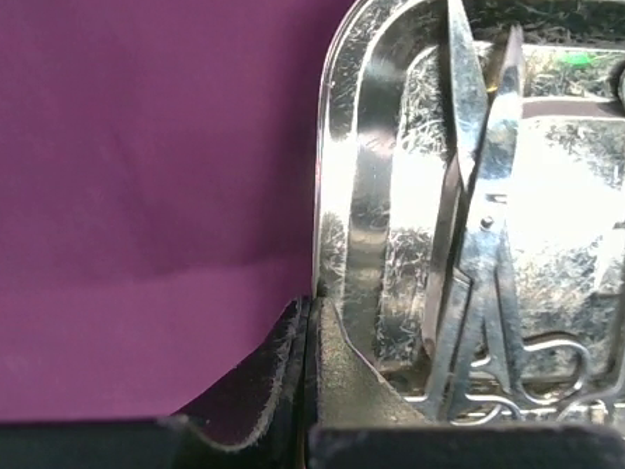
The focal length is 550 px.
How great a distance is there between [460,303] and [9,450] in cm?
13.2

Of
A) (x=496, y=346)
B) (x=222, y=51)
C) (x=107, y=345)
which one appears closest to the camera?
(x=222, y=51)

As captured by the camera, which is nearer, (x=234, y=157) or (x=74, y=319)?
(x=234, y=157)

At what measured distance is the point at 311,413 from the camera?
7.6 centimetres

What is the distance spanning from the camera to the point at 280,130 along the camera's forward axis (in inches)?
5.94

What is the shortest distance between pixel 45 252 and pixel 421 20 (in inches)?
4.79

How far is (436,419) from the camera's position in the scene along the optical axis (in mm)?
165

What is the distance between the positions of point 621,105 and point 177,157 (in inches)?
4.78

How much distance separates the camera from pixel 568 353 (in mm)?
169

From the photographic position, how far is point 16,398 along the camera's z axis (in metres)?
0.19

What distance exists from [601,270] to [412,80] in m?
0.08

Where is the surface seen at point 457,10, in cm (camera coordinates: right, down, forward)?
(3.4, -5.2, 12.3)

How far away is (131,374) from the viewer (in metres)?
0.19

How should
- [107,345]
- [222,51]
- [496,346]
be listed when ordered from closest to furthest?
[222,51] → [496,346] → [107,345]

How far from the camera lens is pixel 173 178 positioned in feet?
0.51

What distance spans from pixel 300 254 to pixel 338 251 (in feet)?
0.11

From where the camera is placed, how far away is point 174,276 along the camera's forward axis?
172 millimetres

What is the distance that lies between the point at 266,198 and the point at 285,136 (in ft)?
0.07

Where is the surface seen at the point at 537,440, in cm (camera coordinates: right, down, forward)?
(1.4, 1.3, 3.3)

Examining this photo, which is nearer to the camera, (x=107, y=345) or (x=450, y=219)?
(x=450, y=219)

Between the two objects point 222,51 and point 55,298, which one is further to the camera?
point 55,298

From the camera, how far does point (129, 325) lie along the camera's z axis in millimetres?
180

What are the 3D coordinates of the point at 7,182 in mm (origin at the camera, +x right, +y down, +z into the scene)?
(-81, -14, 148)
